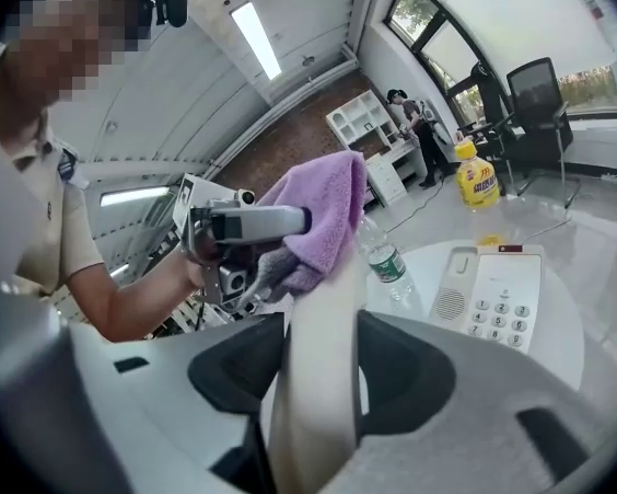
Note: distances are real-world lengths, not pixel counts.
The Euclidean distance from the spot at [291, 118] to the spot at [371, 245] measures 12 feet.
The extra depth of the spot at [277, 84] over the spot at [371, 245] is 6 feet.
Checking the spot at [197, 232] against the spot at [291, 118], the one with less depth is the spot at [197, 232].
